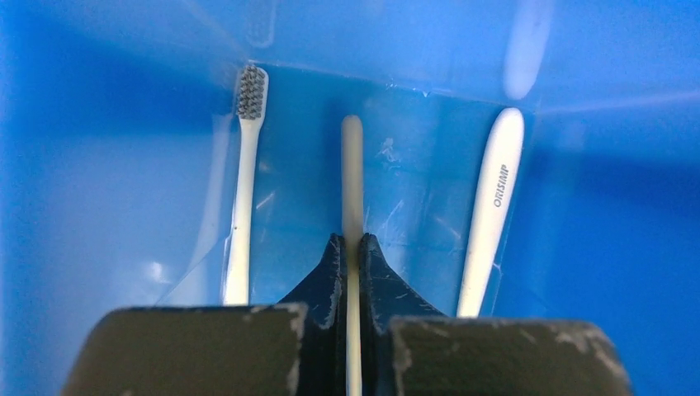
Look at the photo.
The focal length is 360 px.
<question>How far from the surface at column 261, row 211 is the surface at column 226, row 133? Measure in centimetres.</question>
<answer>~3.7 centimetres</answer>
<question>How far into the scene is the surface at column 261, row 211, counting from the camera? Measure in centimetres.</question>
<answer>~15.4 centimetres</answer>
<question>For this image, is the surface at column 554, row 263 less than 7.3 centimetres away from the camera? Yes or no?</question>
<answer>no</answer>
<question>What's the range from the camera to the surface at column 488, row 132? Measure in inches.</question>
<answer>~6.1 inches</answer>
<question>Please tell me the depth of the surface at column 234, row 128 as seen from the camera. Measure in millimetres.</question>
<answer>~142 millimetres</answer>
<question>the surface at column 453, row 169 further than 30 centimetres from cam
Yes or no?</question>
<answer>no</answer>
